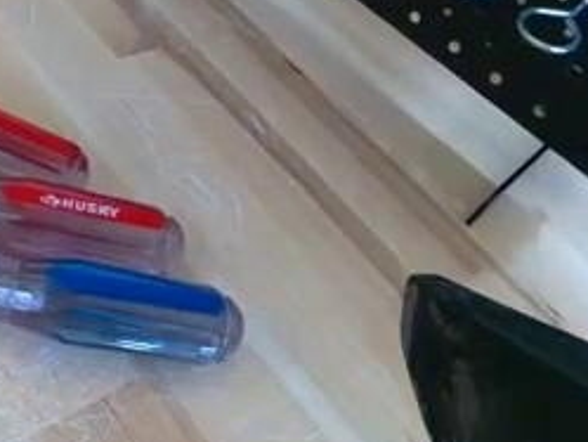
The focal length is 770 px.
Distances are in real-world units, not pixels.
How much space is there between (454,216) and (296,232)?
0.09 m

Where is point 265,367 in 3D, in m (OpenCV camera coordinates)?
(-0.012, 0.053, 0.288)

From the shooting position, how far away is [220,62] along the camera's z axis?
0.38 meters

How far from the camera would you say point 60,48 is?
0.35m

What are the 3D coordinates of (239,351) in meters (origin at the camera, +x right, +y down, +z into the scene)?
(-0.021, 0.048, 0.287)

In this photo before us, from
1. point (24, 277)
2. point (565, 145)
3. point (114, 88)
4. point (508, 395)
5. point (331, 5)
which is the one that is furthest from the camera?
point (331, 5)

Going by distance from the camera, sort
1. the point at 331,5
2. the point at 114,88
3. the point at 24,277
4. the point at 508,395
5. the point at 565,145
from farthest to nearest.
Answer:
the point at 331,5 > the point at 565,145 > the point at 114,88 > the point at 24,277 > the point at 508,395

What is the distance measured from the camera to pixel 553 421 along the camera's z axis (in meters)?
0.09

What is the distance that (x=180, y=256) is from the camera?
29.6cm

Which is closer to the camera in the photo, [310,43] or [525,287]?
[525,287]

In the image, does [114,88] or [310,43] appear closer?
[114,88]

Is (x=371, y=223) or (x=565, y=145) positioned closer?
(x=371, y=223)

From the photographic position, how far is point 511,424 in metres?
0.09

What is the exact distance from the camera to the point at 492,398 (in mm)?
95

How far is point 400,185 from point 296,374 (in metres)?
0.12

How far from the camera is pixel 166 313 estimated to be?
25.3cm

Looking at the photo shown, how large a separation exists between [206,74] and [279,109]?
4.0 cm

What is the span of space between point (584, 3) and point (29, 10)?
0.25 m

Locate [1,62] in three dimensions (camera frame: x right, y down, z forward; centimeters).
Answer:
(-13.2, -7.2, 32.7)

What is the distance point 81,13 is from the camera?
368 mm

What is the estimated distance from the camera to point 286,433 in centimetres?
27.5
